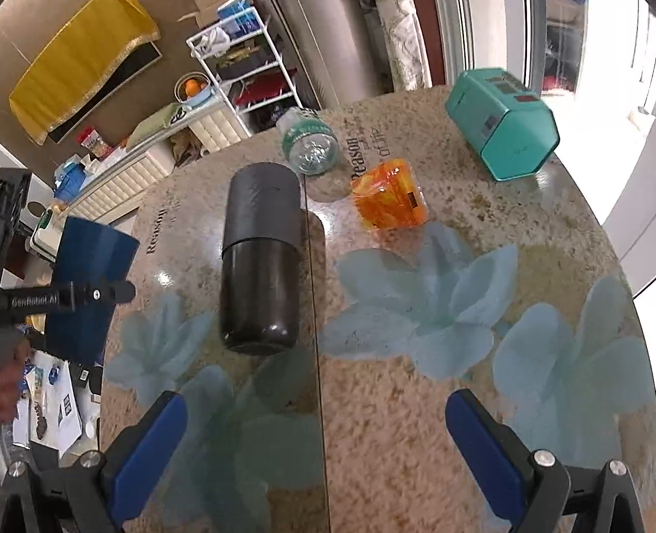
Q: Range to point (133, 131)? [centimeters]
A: 165.7 cm.
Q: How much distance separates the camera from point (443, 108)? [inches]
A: 15.1 in.
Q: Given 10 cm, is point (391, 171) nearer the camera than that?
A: No.
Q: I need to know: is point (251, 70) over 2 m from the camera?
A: No.
